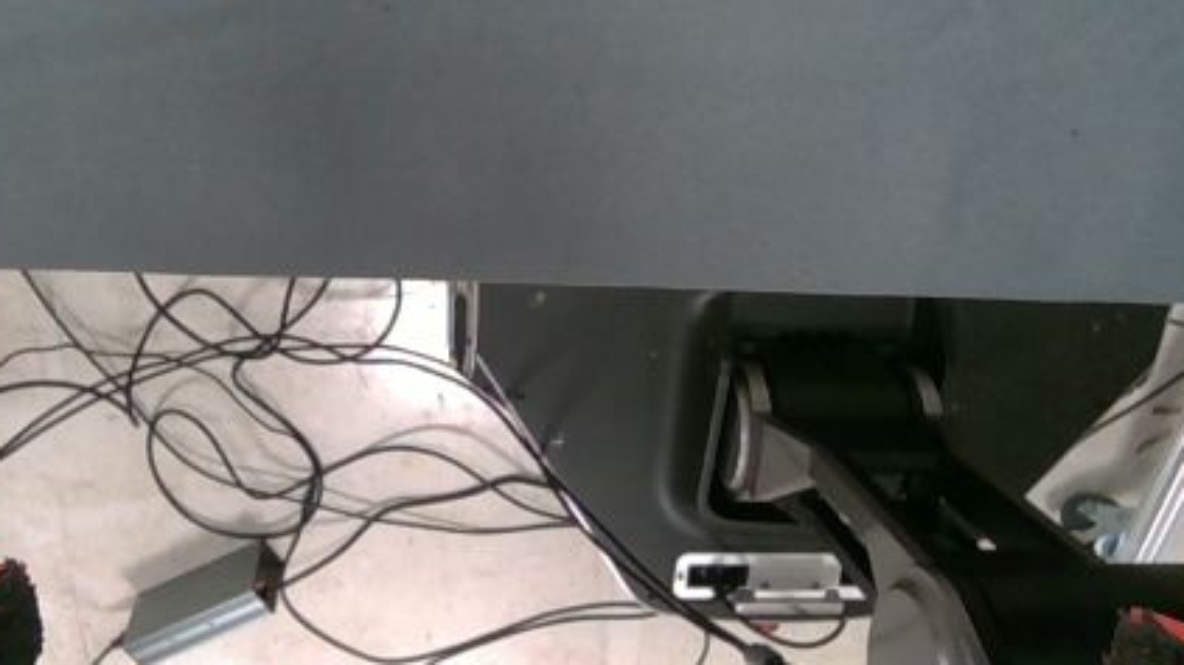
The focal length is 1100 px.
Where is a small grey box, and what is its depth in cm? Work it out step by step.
Position in the image: (180, 613)
Edges: (125, 637), (281, 567)
Size in the image = √((281 - 125)² + (637 - 567)²) = 171 px
Actual size ≈ 21.8 cm
Distance from the camera = focal length · actual size / size in the image = 1100 · 21.8 / 171 = 140.2 cm
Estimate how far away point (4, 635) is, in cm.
9.0
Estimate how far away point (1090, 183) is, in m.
0.255
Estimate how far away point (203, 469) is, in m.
1.377
